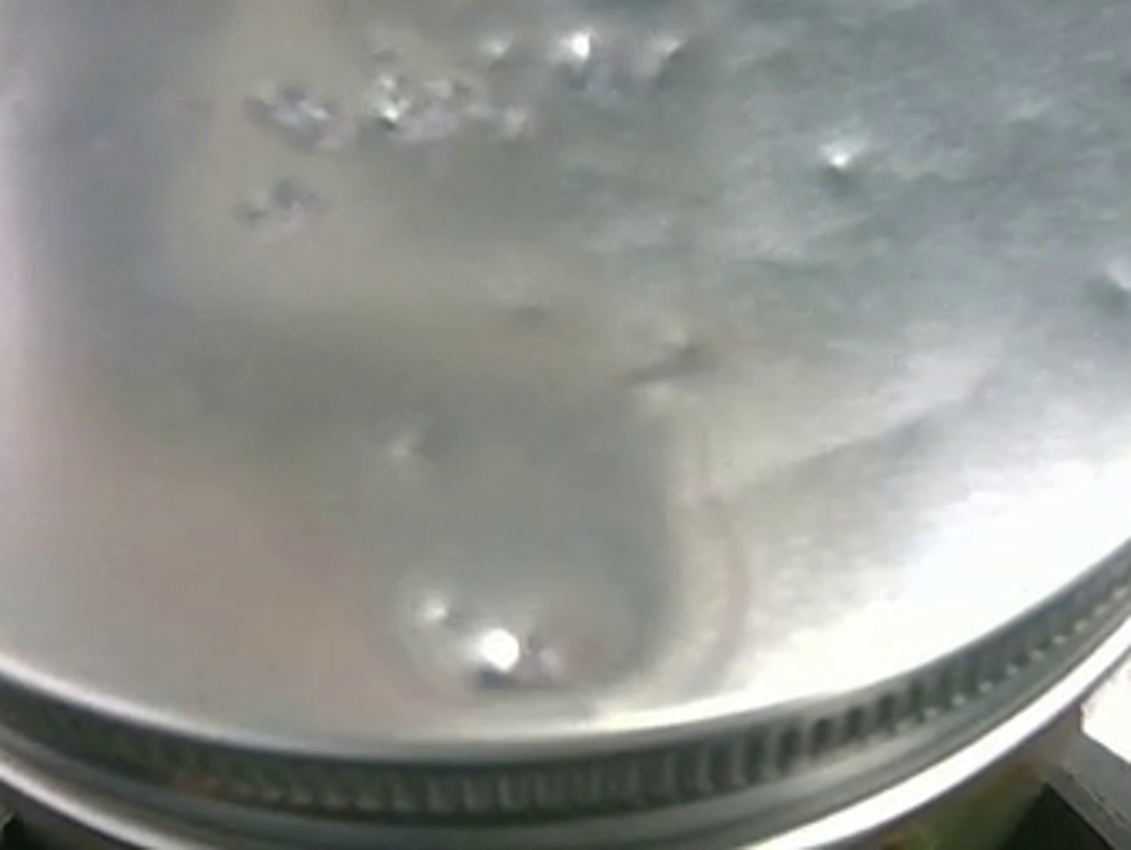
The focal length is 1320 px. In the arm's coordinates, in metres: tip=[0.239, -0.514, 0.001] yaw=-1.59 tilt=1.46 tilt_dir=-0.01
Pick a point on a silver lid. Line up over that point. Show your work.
Silver lid: at (490, 229)
Where the gripper would land: (563, 698)
Gap right in the image ≈ 0.002 m
Gap up in the image ≈ -0.021 m (measured in the arm's xy plane; from this camera angle, the point appears above the landing spot)
Image right, in the arm's axes = (cos(yaw), sin(yaw)) = (cos(-1.59), sin(-1.59)) = (-0.019, -1.000)
Image up, in the arm's axes = (-sin(yaw), cos(yaw)) = (1.000, -0.019)
Move = gap right · image right + gap up · image up = 0.002 · (-0.019, -1.000) + (-0.021) · (1.000, -0.019) = (-0.021, -0.002) m
Goal = tip + move = (0.239, -0.514) + (-0.021, -0.002) = (0.218, -0.516) m
Length of the move = √((-0.021)² + (-0.002)²) = 0.021 m
Already lined up (within 0.02 m)? 0.021 ≥ 0.02, so no
